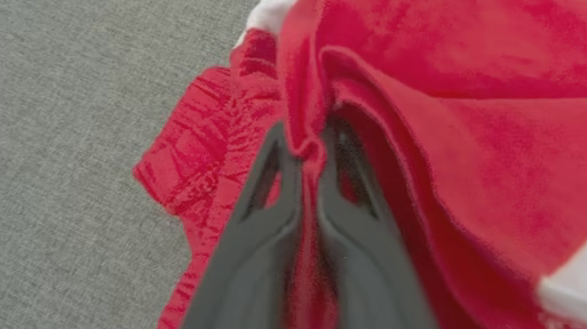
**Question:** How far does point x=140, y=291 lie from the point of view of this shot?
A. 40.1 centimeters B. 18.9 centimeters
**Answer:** B

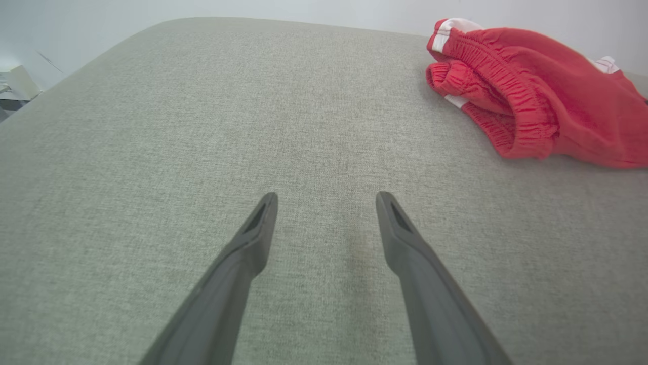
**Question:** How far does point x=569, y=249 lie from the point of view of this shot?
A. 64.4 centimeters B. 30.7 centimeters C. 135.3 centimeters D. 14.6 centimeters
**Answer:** D

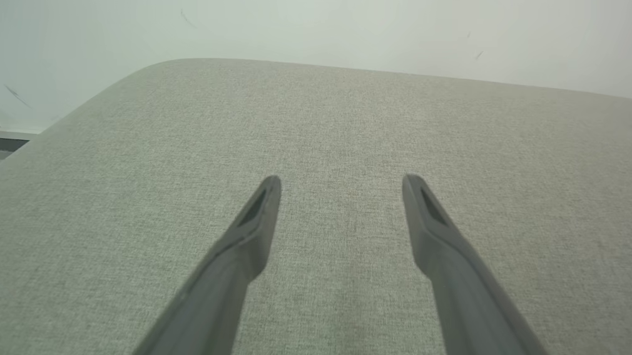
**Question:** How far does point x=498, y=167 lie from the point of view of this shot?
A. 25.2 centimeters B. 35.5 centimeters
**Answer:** A

